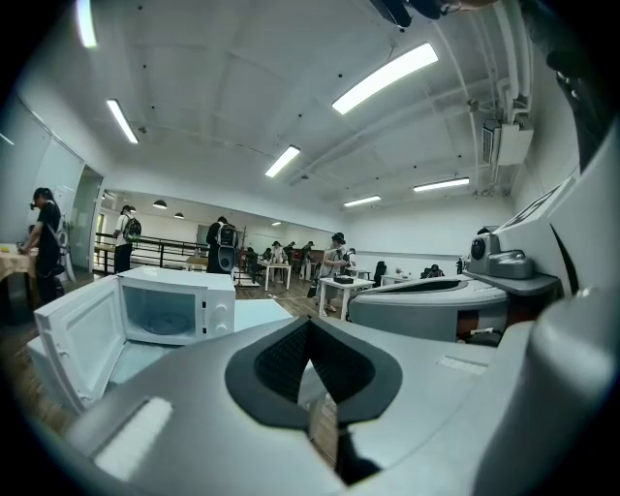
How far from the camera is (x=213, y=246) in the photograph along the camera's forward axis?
6.673ft

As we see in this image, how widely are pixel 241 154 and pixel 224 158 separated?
482 mm

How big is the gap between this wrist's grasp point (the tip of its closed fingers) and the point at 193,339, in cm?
56.5

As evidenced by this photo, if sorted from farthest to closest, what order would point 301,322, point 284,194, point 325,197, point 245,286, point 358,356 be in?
1. point 325,197
2. point 284,194
3. point 245,286
4. point 301,322
5. point 358,356

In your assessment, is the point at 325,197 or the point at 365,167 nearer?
the point at 365,167

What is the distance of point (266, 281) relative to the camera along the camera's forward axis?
3911mm

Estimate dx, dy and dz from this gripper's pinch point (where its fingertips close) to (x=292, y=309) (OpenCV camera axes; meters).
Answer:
(-0.344, 1.252, 2.683)

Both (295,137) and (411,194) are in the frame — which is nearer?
(295,137)

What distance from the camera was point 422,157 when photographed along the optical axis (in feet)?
7.712

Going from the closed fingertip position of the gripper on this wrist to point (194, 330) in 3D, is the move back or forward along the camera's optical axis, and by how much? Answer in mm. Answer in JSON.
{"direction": "forward", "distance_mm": 316}

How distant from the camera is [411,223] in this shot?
3.991 m

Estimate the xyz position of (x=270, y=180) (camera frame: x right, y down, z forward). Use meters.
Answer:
(-1.117, -1.895, 4.025)

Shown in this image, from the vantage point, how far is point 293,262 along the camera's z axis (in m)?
5.504

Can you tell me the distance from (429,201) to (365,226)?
7.727 feet

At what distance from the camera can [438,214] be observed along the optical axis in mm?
3349

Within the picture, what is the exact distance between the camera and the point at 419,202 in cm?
378.9

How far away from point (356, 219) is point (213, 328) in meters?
5.891

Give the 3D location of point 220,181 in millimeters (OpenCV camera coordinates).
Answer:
(-2244, -1612, 3218)

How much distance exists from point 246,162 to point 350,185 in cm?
306.2

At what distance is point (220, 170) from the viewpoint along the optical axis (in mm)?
3165

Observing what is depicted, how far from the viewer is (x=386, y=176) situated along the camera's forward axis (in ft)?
11.010

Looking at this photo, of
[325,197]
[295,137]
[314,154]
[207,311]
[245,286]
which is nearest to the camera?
[207,311]

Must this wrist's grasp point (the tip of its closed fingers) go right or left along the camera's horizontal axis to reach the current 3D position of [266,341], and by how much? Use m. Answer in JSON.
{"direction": "left", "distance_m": 0.030}

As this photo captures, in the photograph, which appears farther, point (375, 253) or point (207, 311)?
point (375, 253)

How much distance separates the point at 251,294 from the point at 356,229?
442.1cm

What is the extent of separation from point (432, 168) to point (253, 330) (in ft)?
13.696

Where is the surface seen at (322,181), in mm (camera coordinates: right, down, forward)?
(403, -1918, 4201)
